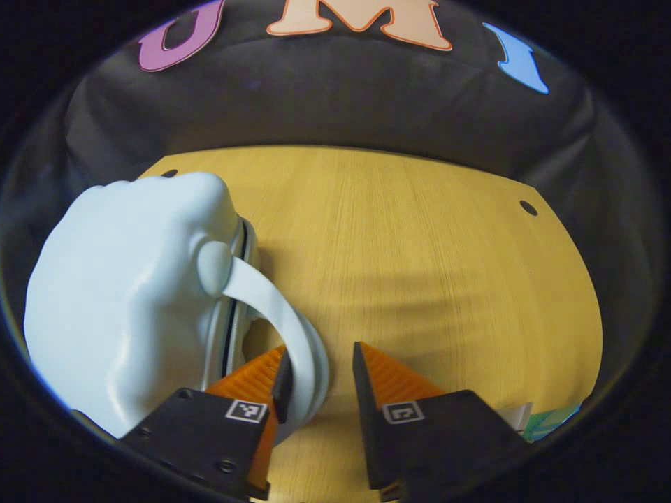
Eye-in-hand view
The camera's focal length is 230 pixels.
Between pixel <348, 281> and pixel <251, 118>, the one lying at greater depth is pixel <251, 118>.
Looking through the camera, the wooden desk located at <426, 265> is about 22.6 cm away.
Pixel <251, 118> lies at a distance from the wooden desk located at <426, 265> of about 42.5 cm.
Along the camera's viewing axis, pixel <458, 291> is 20.7 cm out.
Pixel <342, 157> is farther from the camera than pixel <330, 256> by 14.4 cm.
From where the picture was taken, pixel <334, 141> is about 39.4 cm away.
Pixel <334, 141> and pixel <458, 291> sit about 37.3 cm from each other.
